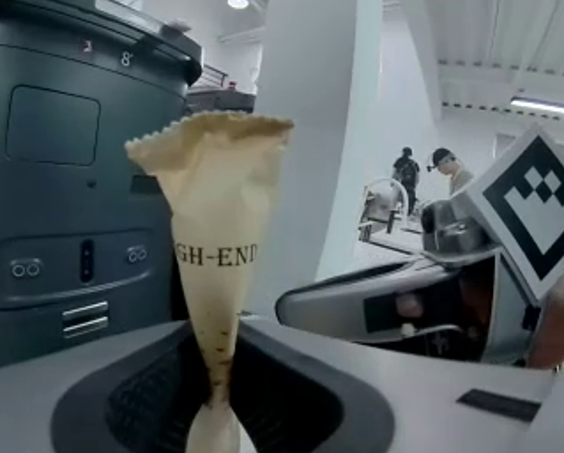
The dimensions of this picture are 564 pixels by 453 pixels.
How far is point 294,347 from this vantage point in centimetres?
8.7

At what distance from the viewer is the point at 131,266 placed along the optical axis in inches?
20.47

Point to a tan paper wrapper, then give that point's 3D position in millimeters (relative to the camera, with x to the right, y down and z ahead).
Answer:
[218, 248], at (-18, 7, 76)

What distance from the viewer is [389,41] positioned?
4757mm

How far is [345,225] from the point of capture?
2.040 ft

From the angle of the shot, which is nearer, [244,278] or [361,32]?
[244,278]

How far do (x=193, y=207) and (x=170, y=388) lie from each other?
0.061 meters

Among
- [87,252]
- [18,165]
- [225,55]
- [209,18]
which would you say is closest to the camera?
[18,165]

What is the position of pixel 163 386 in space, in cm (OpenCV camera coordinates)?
(-3.4, 5.2, 7.4)

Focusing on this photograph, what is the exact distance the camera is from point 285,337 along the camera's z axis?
0.309ft

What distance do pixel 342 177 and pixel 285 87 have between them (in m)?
0.240

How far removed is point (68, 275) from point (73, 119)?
289 millimetres

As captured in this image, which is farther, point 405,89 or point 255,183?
point 405,89

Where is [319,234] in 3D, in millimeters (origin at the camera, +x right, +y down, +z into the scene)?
(75, 16, 553)

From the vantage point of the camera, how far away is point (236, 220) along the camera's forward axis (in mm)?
76

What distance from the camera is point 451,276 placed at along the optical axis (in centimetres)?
13.6

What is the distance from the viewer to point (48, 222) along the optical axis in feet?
1.118

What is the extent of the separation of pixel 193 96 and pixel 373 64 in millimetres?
618
